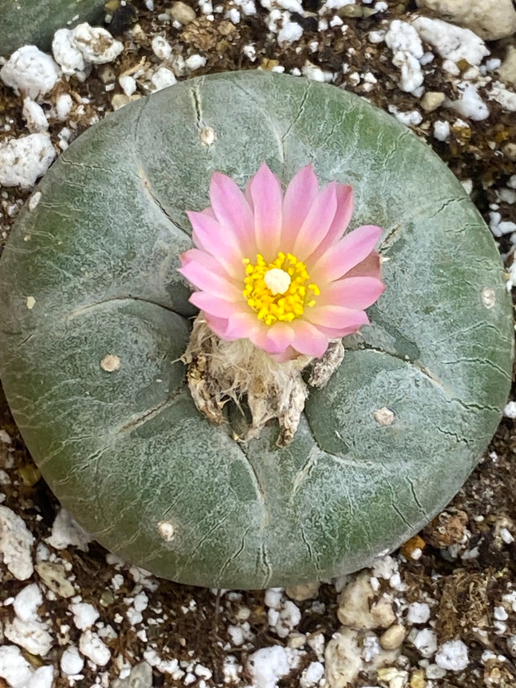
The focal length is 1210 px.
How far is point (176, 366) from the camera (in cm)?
15.4
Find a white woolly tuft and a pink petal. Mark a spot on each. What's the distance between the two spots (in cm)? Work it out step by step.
White woolly tuft: pixel (251, 379), depth ~ 14.3 cm
Pink petal: pixel (267, 211), depth ~ 13.5 cm
Offset across the image ~ 1.9 cm
Depth offset = 14.3 - 13.5 = 0.8 cm
Straight-line distance = sqrt(offset across the image**2 + depth offset**2) = sqrt(1.9**2 + 0.8**2) = 2.1 cm
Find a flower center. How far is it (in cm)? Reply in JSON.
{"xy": [279, 288], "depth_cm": 13.0}
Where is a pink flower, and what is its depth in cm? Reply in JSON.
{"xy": [282, 264], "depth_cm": 13.8}
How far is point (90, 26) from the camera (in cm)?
20.1
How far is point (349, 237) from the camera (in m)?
0.14
